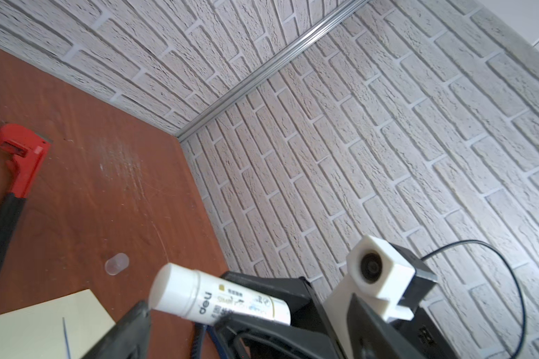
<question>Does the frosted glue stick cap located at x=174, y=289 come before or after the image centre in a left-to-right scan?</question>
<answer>Before</answer>
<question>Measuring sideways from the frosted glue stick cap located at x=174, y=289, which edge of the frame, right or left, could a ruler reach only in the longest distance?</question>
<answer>Right</answer>
